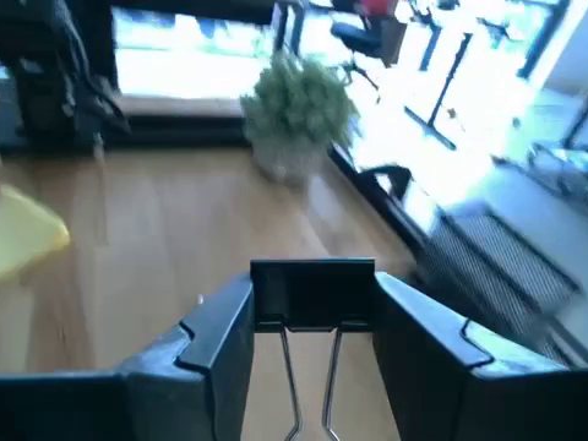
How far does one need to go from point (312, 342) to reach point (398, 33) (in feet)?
9.182

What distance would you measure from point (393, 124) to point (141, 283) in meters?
3.007

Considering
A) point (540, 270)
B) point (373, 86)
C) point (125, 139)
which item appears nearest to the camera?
point (540, 270)

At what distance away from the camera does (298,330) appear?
107 millimetres

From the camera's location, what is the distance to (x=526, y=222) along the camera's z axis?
230.4 centimetres

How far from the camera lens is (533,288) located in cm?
27.6

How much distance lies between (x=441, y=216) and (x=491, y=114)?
381.4 cm

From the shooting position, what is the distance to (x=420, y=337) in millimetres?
74

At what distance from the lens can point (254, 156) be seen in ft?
1.773

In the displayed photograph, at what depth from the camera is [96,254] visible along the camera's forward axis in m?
0.347

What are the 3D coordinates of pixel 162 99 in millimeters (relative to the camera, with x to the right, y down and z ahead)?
(-197, -181, 587)

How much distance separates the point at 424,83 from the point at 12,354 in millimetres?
3923

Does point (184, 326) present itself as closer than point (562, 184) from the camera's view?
Yes

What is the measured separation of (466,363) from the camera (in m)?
0.062

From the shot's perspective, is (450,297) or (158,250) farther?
(158,250)

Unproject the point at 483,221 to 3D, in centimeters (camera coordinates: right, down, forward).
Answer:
(15.4, 0.0, 33.0)

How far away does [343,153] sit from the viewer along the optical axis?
1.852 ft

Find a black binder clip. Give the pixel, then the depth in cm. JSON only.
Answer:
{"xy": [312, 294], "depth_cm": 10.5}
